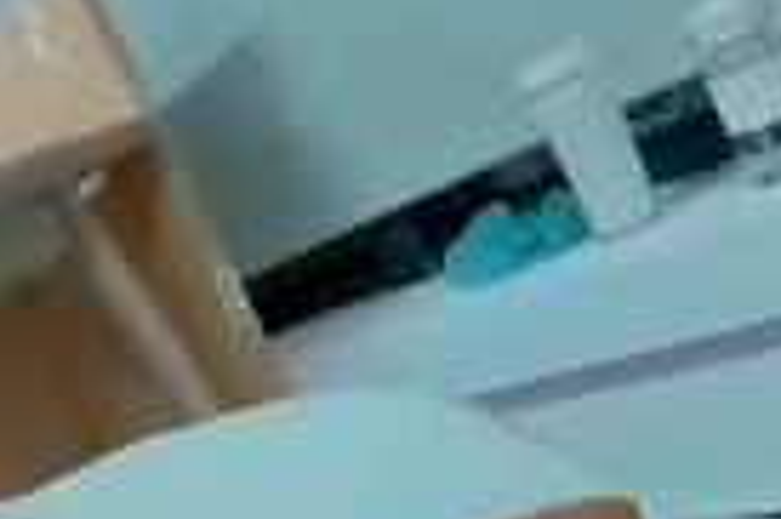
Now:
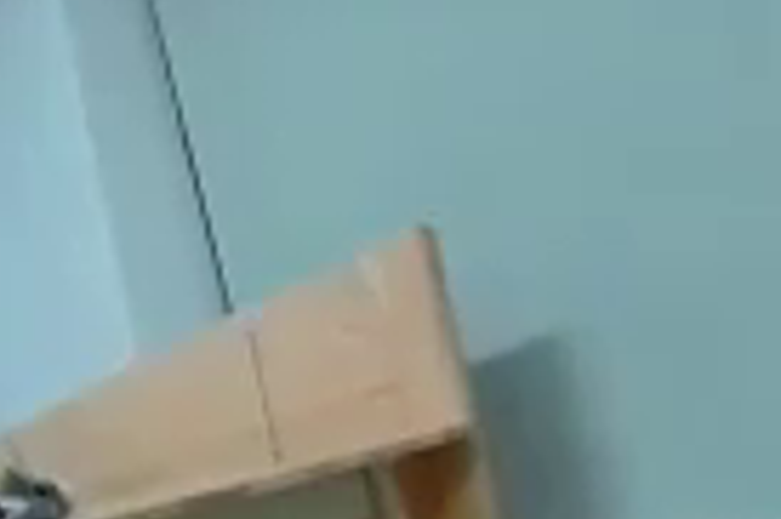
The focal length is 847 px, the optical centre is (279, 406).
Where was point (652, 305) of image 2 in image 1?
out of view
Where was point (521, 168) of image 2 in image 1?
out of view
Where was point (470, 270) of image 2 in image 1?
out of view
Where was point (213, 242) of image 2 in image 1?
out of view
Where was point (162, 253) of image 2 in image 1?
out of view
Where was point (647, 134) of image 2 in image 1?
out of view
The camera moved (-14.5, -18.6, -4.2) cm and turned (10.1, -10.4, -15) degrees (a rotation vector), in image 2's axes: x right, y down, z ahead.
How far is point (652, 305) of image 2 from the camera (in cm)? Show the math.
In image 1: out of view, so can't triangulate
Depth ≈ 109.5 cm
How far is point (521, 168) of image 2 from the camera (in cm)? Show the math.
In image 1: out of view, so can't triangulate
Depth ≈ 122.4 cm
